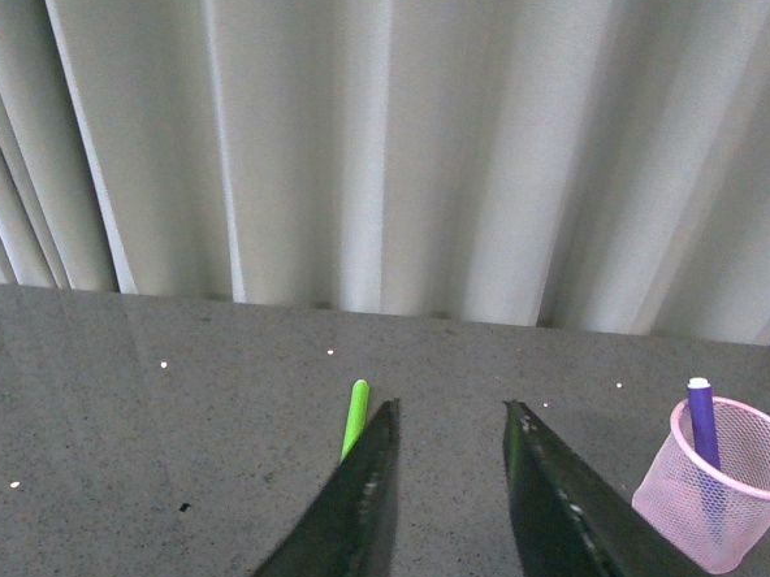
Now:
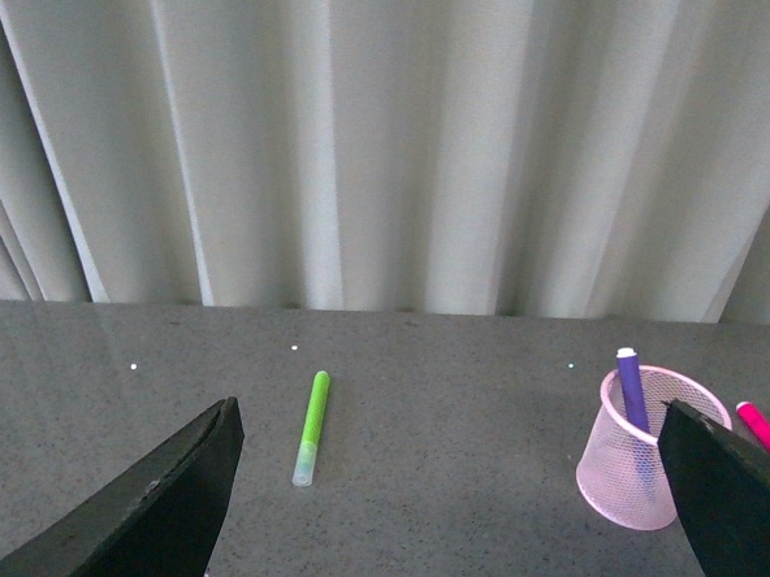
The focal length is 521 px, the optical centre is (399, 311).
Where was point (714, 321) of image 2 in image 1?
[766, 343]
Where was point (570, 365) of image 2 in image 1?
[618, 385]
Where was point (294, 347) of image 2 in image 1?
[330, 352]
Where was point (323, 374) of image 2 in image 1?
[362, 383]
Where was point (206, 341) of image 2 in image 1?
[238, 340]
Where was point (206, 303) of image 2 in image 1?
[237, 300]
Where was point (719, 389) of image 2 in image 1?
out of view
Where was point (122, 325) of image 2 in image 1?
[151, 319]
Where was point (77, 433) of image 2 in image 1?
[106, 435]
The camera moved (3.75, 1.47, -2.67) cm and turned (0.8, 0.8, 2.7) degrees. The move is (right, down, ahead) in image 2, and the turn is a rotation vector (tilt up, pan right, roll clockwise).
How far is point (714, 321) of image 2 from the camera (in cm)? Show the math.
Same point in image 1: (766, 343)
Lens distortion: small
Without the rotation = (766, 343) rotated by (-0.8, -0.8, -2.7) degrees = (757, 333)
Parallax in x = 757 − 714 = 43 px
Pixels from centre = 757 − 399 = 358 px
Depth = (focal length × move right − pixels from centre × move ahead) / parallax = (521 × 3.75 − 358 × (-2.67)) / 43 = (1953.75 − (-955.86)) / 43 = 2909.61 / 43 = 67.7 cm
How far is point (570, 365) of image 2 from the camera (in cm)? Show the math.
Same point in image 1: (618, 385)
Lens distortion: small
Without the rotation = (618, 385) rotated by (-0.8, -0.8, -2.7) degrees = (613, 382)
Parallax in x = 613 − 570 = 43 px
Pixels from centre = 613 − 399 = 214 px
Depth = (focal length × move right − pixels from centre × move ahead) / parallax = (521 × 3.75 − 214 × (-2.67)) / 43 = (1953.75 − (-571.38)) / 43 = 2525.13 / 43 = 58.7 cm
